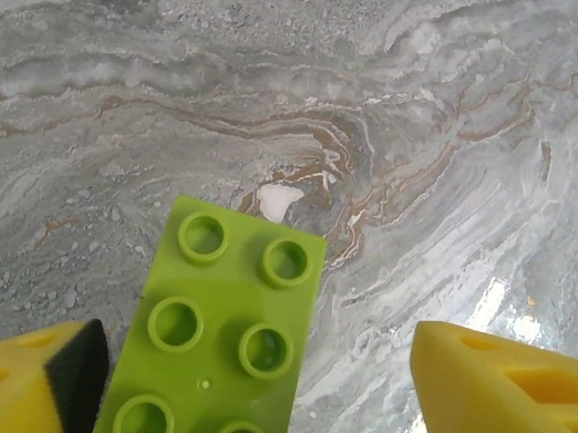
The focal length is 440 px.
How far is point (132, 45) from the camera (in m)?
0.218
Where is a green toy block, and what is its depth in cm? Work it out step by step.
Pixel: (206, 375)
Edges: (133, 320), (299, 370)
Span in pixels = √((299 - 133)² + (370 - 320)²) = 173 px
Physical span ≈ 3.0 cm
Distance = focal length · physical span / span in pixels = 440 · 3.0 / 173 = 7.6 cm
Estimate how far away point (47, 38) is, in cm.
21.3
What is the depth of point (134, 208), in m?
0.190
